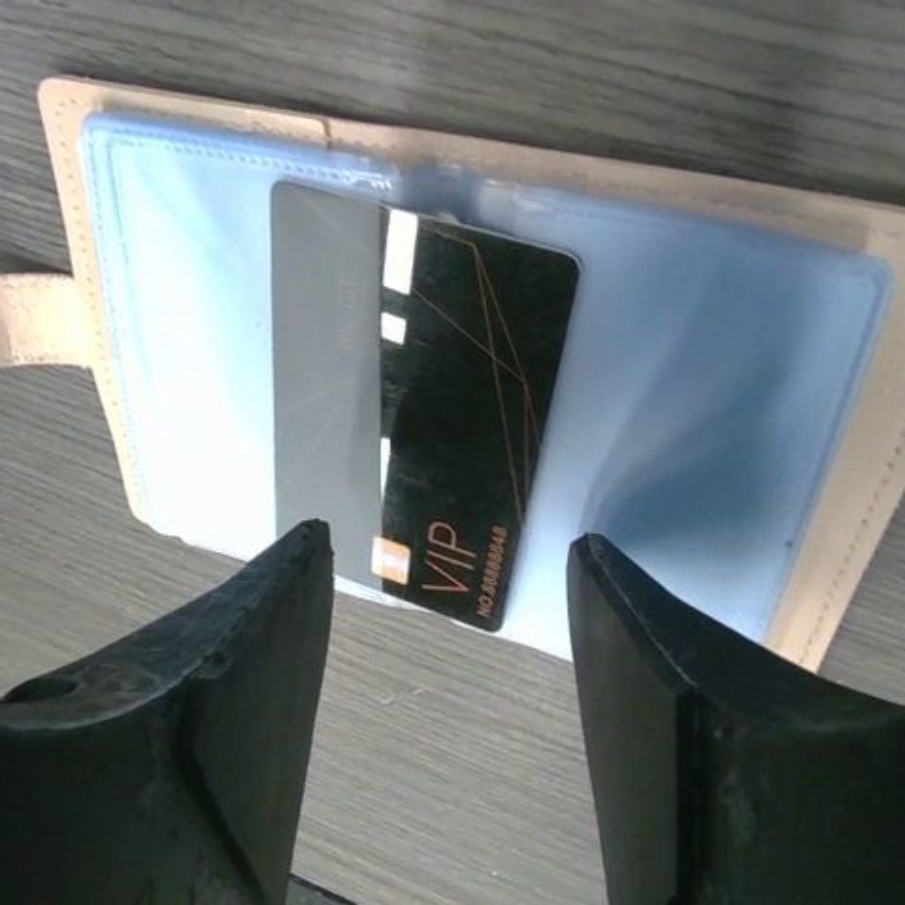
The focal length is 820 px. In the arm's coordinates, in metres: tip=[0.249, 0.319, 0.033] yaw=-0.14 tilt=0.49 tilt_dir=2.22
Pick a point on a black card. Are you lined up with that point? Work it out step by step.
Black card: at (417, 302)
Spot straight below the gripper: (469, 514)
Offset right in the picture ≈ -0.010 m
Offset up in the picture ≈ 0.042 m
Picture right, in the arm's axes = (cos(yaw), sin(yaw)) = (cos(-0.14), sin(-0.14)) = (0.990, -0.140)
Picture up, in the arm's axes = (-sin(yaw), cos(yaw)) = (0.140, 0.990)
Move = offset right × picture right + offset up × picture up = -0.010 × (0.990, -0.140) + 0.042 × (0.140, 0.990) = (-0.004, 0.043) m
New position = tip + move = (0.249, 0.319) + (-0.004, 0.043) = (0.245, 0.362) m
Distance to move = √((-0.004)² + 0.043²) = 0.043 m
Lined up (within 0.02 m)? 0.043 ≥ 0.02, so no
